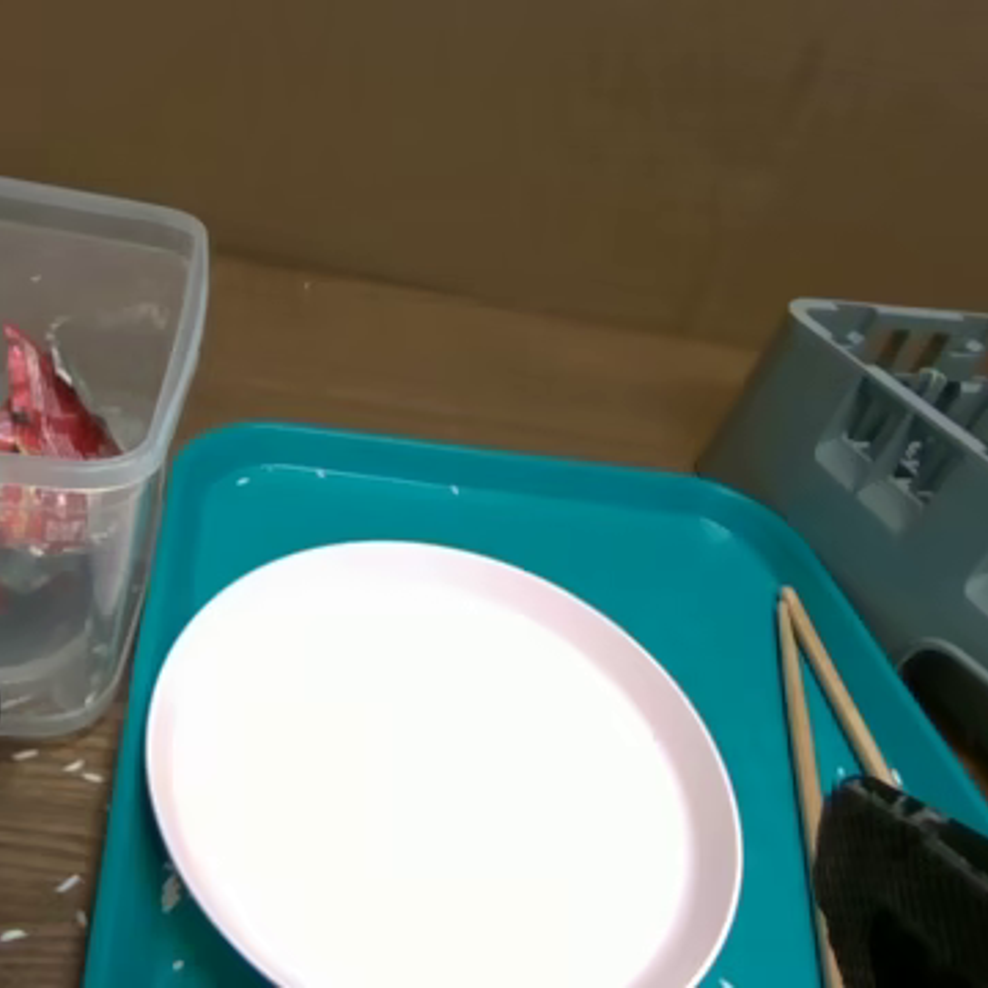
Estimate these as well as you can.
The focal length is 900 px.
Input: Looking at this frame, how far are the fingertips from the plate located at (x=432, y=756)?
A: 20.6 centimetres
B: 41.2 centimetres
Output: A
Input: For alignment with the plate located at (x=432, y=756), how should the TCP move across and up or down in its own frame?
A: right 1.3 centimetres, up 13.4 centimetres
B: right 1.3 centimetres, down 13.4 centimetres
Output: B
